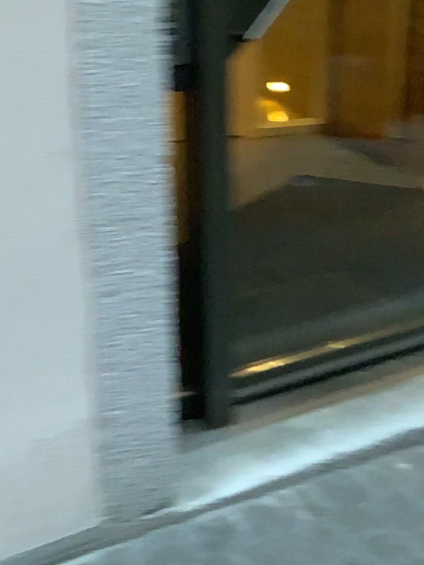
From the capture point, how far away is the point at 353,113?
15.6ft

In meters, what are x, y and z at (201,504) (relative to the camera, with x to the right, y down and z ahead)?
(-0.02, 0.46, 1.91)

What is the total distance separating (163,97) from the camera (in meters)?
1.54

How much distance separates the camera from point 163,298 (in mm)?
1681

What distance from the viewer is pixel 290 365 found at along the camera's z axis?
239 cm

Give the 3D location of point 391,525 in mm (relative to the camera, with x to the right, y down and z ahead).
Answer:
(365, 496, 1921)

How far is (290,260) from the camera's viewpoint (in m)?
3.17

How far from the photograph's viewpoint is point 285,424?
2147mm

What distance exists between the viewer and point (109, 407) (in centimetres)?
170

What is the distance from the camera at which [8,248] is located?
58.3 inches

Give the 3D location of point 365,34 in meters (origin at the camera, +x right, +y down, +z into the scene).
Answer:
(0.75, -1.21, 4.34)

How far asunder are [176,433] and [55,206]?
2.45ft

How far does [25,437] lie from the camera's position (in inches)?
63.9

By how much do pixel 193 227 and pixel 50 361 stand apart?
511 mm
